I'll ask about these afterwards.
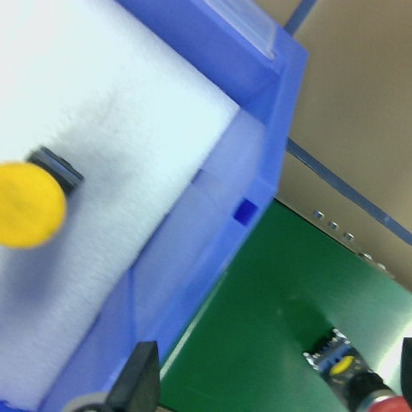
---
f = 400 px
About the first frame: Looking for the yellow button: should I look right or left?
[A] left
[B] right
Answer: A
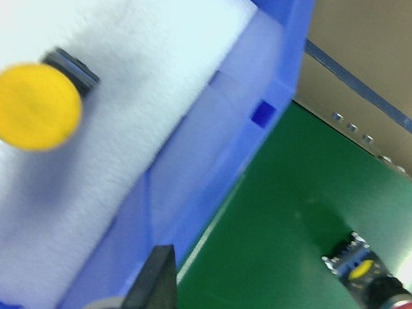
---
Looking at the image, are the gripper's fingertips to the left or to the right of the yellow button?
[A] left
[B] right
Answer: B
